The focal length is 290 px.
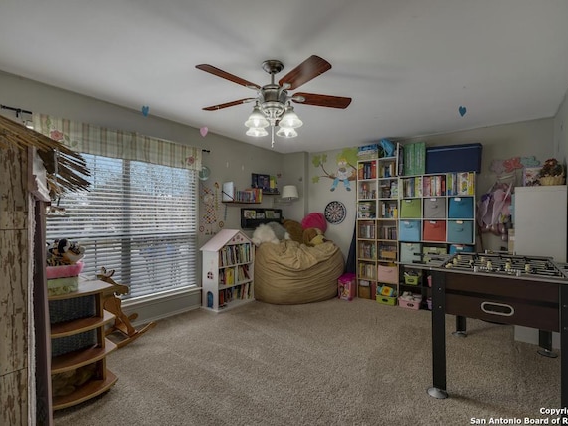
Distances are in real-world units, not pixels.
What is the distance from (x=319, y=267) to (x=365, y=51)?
2775mm

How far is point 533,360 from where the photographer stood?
91.4 inches

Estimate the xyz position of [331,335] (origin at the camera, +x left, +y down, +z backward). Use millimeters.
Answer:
(-472, 1206, -2846)

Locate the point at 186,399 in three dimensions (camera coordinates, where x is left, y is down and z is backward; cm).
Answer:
(63, 120, -188)

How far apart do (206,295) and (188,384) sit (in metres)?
1.67

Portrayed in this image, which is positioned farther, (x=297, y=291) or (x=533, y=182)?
(x=297, y=291)

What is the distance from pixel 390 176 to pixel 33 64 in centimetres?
394

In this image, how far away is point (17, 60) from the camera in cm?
211

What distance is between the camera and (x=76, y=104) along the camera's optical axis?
8.83ft

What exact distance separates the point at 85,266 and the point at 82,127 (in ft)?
4.26

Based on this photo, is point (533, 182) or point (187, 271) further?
point (187, 271)

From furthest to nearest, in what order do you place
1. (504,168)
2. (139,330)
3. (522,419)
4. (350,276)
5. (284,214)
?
(284,214)
(350,276)
(504,168)
(139,330)
(522,419)

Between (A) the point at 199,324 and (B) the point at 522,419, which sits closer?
(B) the point at 522,419

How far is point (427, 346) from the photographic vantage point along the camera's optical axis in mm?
2589

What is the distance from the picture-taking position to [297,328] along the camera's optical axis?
3.02m

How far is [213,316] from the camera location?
11.1 ft

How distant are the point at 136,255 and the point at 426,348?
9.89 feet

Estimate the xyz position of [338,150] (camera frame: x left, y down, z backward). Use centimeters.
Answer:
(-91, -104, -477)

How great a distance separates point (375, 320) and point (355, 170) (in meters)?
2.32

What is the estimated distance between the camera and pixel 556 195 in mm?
2588

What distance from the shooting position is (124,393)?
194cm

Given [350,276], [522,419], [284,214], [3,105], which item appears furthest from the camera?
[284,214]

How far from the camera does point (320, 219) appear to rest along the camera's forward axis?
4.83 meters
